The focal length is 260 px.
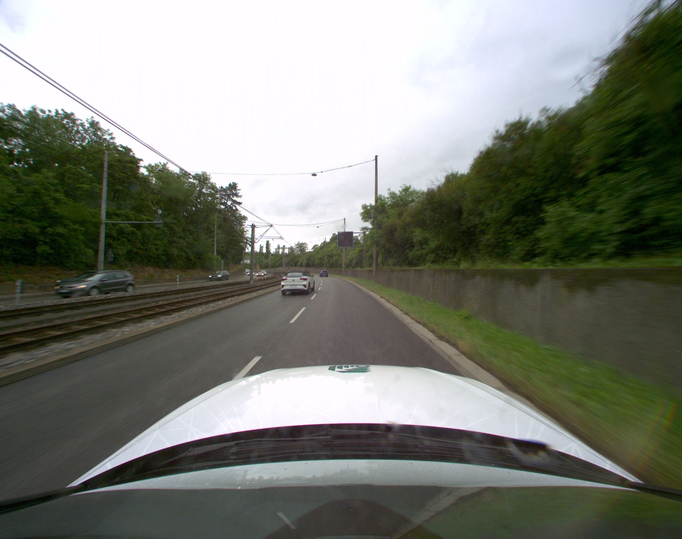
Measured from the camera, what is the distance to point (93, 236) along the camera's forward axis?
2285 cm

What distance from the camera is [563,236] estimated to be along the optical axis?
17.2 ft

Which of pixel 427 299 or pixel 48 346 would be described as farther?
pixel 427 299

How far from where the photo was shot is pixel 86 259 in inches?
882

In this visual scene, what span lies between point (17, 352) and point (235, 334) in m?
3.95

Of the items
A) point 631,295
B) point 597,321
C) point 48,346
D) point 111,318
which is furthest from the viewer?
point 111,318

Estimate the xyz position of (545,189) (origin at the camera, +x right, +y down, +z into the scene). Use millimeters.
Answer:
(5373, -2094, 6870)

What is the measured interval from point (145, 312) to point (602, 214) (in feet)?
46.5

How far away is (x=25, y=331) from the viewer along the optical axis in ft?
21.2

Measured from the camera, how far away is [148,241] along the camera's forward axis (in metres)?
29.5

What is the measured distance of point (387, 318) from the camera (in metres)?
7.92

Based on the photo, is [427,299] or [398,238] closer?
[427,299]

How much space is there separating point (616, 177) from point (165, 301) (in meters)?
17.0

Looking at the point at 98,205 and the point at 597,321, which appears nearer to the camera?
the point at 597,321

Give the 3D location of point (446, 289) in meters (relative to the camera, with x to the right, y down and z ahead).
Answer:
(3.22, 0.66, 8.13)

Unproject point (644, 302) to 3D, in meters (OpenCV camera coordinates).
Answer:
(3.29, 0.38, 2.81)

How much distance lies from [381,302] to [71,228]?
2475cm

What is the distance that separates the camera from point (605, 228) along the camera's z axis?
4719 mm

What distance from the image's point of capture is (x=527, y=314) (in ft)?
15.0

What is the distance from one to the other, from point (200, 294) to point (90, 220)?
15292 millimetres

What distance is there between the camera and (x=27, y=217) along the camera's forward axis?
19.4 metres

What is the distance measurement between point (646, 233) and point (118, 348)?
10.3 m

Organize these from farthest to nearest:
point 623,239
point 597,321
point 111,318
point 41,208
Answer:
point 41,208
point 111,318
point 623,239
point 597,321
